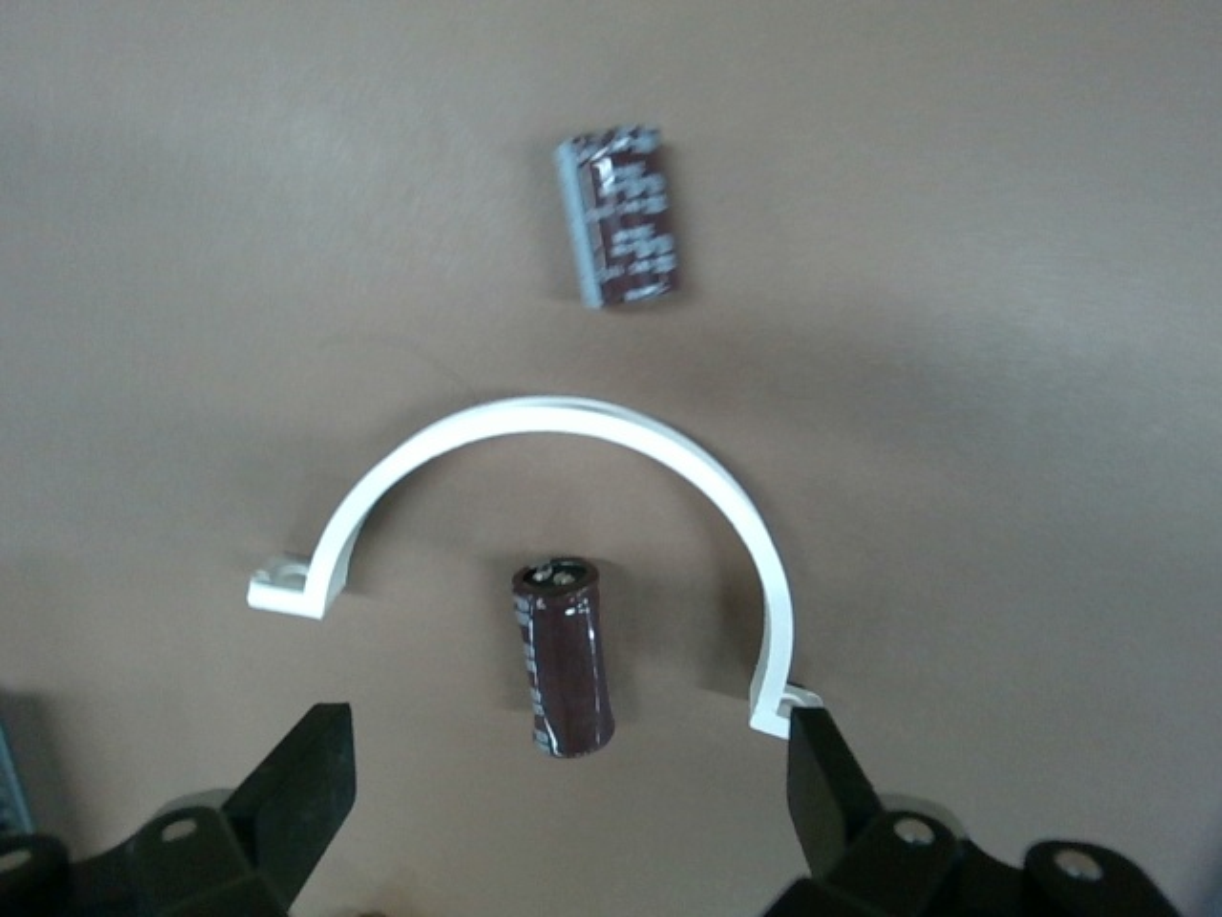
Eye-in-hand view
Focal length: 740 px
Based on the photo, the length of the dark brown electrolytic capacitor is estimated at 6.7 cm.
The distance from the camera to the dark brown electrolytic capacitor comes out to 24.1 cm.
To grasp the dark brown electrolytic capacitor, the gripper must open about 2.5 cm.
